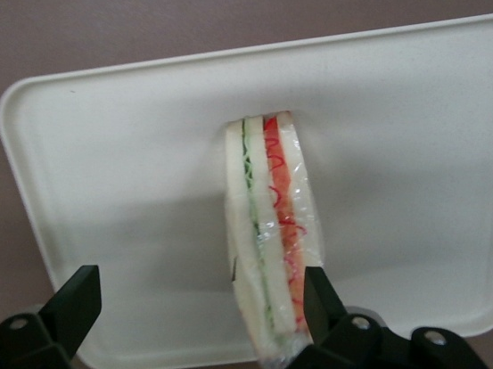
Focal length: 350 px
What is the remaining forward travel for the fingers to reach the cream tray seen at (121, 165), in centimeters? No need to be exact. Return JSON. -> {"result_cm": 10}
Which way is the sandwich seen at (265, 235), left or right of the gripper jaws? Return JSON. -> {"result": "right"}
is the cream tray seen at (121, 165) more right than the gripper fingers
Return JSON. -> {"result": false}
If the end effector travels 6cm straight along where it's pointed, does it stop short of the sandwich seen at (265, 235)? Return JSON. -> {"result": false}
